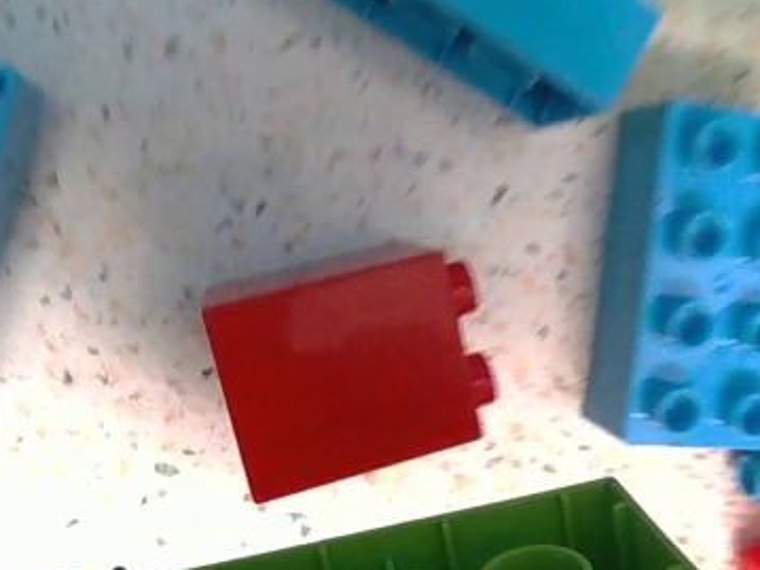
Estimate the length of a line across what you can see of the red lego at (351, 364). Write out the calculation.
Physical size: about 3.7 cm
Edges: (227, 398), (460, 335)
Size in the image = sqrt((460 - 227)^2 + (398 - 335)^2) = 241 px
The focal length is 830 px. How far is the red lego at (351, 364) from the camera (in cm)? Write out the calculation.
Distance from the camera = focal length * physical size / size in the image = 830 * 3.7 / 241 = 12.7 cm
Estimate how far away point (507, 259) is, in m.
0.164
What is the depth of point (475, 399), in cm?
13.3
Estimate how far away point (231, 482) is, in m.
0.157
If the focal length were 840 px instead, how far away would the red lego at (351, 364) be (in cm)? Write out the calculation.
Distance from the camera = focal length * physical size / size in the image = 840 * 3.7 / 241 = 12.9 cm
